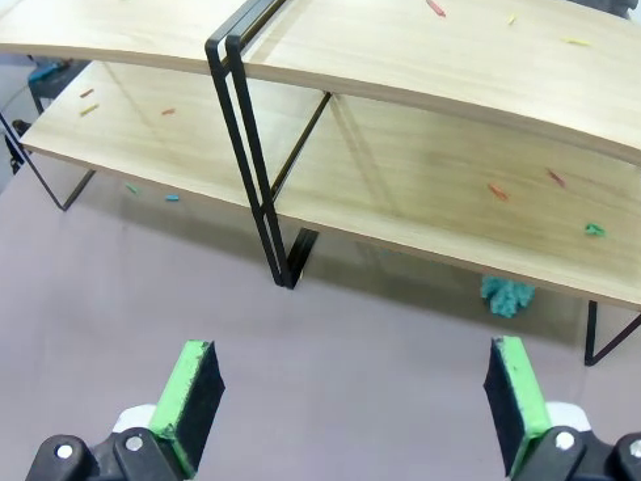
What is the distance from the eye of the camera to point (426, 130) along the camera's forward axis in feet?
1.720

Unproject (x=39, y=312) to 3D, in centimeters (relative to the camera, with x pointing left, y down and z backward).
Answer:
(41.3, 10.8, -60.9)

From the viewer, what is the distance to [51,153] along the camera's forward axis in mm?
563

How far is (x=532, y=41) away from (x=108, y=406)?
605 mm

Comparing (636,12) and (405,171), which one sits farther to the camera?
(636,12)

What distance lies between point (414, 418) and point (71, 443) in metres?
0.476

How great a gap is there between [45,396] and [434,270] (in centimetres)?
55.1

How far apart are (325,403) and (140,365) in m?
0.239

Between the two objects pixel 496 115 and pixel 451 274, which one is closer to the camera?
pixel 496 115

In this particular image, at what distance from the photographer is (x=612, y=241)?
0.424 m

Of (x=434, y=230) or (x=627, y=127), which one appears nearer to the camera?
(x=627, y=127)

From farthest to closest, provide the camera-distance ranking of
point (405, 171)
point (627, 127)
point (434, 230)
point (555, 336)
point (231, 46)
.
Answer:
point (555, 336), point (405, 171), point (434, 230), point (231, 46), point (627, 127)

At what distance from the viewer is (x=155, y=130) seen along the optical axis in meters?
0.559

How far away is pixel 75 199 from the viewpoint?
72.1 cm

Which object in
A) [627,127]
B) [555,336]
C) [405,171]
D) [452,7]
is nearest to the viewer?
[627,127]

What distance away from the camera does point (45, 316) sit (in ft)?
1.986

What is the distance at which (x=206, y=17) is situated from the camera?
36.9 centimetres

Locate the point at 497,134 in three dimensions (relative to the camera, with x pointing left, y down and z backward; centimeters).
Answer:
(-20.4, -12.3, -51.4)

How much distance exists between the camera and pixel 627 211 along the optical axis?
442 mm

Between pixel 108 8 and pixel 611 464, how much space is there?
509 mm

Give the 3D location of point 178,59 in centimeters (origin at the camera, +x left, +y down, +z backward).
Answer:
(11.2, -14.0, -34.1)

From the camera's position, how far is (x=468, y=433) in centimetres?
48.9

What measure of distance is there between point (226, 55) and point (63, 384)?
48.3cm
